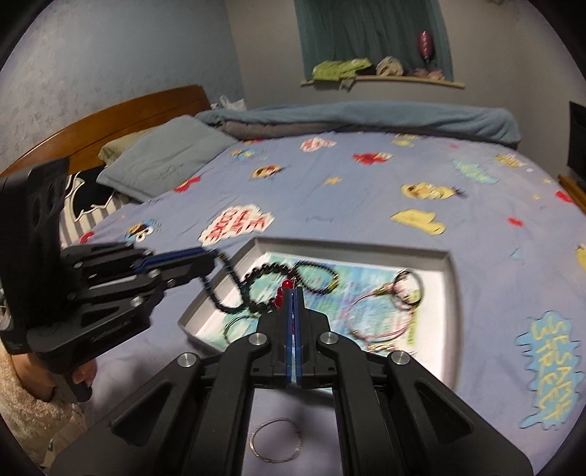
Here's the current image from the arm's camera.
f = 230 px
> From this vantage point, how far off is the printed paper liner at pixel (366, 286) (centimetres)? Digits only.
26.7
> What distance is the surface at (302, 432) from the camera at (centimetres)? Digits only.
14.2
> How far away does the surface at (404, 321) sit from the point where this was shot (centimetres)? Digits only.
21.1
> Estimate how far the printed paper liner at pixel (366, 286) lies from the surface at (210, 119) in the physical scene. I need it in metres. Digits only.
1.417
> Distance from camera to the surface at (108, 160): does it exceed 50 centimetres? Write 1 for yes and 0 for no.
1
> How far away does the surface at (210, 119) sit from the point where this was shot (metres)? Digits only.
1.237
